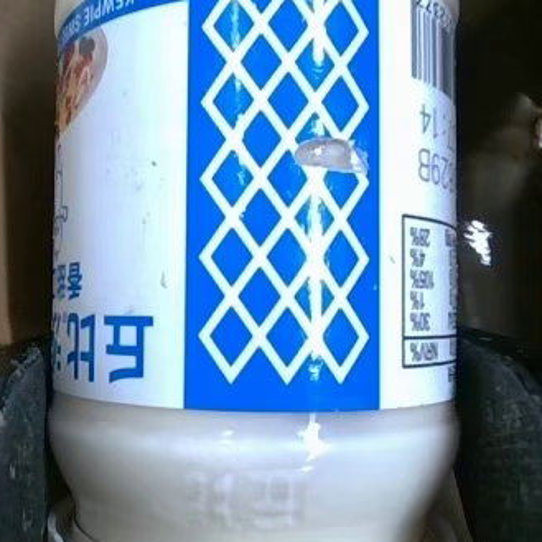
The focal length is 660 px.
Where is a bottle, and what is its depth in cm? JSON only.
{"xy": [254, 429], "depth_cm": 6.8}
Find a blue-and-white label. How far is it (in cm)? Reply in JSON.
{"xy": [236, 274], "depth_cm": 7.1}
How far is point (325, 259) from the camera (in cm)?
7.1
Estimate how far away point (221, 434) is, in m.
0.068
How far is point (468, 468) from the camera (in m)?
0.083
